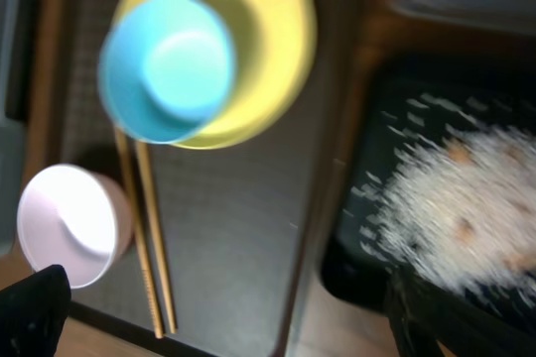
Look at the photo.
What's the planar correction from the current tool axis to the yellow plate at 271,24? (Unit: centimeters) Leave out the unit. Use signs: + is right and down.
[4.0, -7.6]

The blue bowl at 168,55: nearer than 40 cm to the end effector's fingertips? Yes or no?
Yes.

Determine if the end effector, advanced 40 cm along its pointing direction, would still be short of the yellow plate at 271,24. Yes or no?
No.

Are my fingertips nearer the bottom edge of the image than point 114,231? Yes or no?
Yes.

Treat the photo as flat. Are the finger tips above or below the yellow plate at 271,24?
Below.

